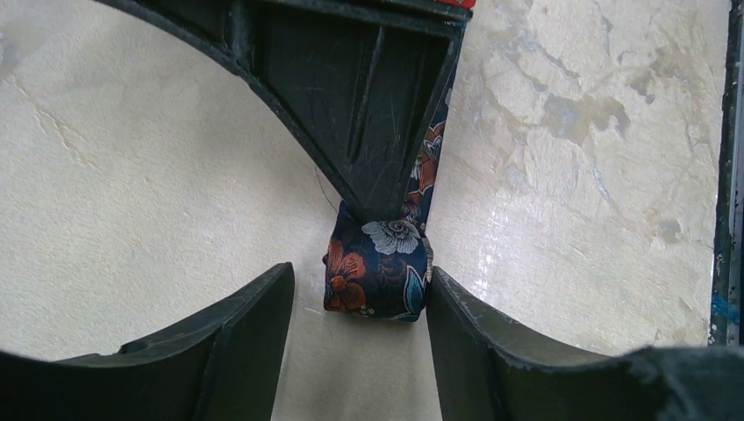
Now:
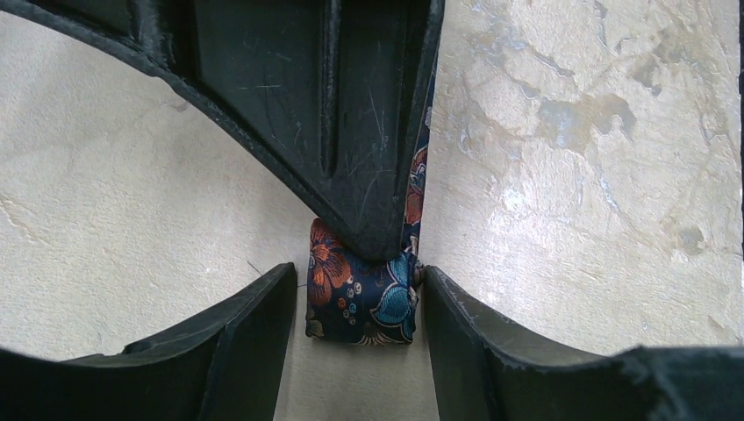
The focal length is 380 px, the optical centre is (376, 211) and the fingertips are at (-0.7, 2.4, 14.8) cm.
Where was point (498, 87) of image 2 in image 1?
[511, 79]
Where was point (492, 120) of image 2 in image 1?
[503, 107]
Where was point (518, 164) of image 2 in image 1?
[522, 147]
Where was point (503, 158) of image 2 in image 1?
[510, 140]
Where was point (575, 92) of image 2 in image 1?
[578, 92]
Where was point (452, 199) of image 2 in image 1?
[462, 170]
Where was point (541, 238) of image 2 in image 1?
[538, 213]
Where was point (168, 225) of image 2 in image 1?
[205, 164]
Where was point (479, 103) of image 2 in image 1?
[493, 92]
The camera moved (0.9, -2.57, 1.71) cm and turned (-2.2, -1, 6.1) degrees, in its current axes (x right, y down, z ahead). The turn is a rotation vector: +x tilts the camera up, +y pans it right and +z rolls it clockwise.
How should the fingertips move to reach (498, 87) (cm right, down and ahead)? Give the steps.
Same point in image 1: (511, 79)
Lens distortion: small
Without the rotation = (511, 79) rotated by (2.2, 1, -6.1) degrees = (505, 47)
Parallax in y = 47 - 87 = -40 px
Pixels from centre = 47 - 211 = -164 px
Depth = (focal length × move down - pixels from centre × move ahead) / parallax = (380 × (-2.57) - (-164) × 1.71) / (-40) = (-976.6 - (-280.44)) / (-40) = -696.16 / (-40) = 17.4 cm
Right of the camera = (x - centre x) × depth / focal length = (498 - 376) × 17.4 / 380 = 5.6 cm
Down from the camera = (y - centre y) × depth / focal length = (87 - 211) × 17.4 / 380 = -5.7 cm
Offset = (right, down, depth) - fingertips = (5.6, -5.7, 17.4) - (-0.7, 2.4, 14.8) = (6.3, -8.1, 2.6) cm
Between the fingers? no
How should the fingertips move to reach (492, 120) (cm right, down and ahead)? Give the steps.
Same point in image 1: (503, 107)
Lens distortion: small
Without the rotation = (503, 107) rotated by (2.2, 1, -6.1) degrees = (499, 77)
Parallax in y = 77 - 120 = -43 px
Pixels from centre = 77 - 211 = -134 px
Depth = (focal length × move down - pixels from centre × move ahead) / parallax = (380 × (-2.57) - (-134) × 1.71) / (-43) = (-976.6 - (-229.14)) / (-43) = -747.46 / (-43) = 17.4 cm
Right of the camera = (x - centre x) × depth / focal length = (492 - 376) × 17.4 / 380 = 5.3 cm
Down from the camera = (y - centre y) × depth / focal length = (120 - 211) × 17.4 / 380 = -4.2 cm
Offset = (right, down, depth) - fingertips = (5.3, -4.2, 17.4) - (-0.7, 2.4, 14.8) = (6.0, -6.6, 2.6) cm
Between the fingers? no
